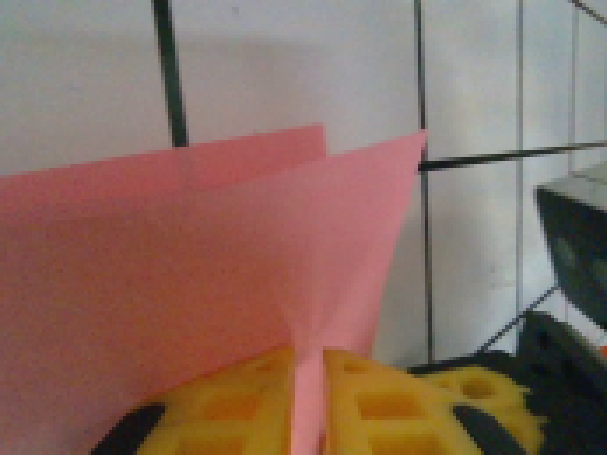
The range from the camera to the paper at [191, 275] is 82 mm.
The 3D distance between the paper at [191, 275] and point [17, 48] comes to 52 mm.
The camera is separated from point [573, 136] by 278 mm.
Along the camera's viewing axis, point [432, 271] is 160 mm out.
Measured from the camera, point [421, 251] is 153 mm away.
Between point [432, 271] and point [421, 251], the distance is 14 mm.
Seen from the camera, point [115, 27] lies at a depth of 75 mm.
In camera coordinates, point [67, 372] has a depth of 68 mm.
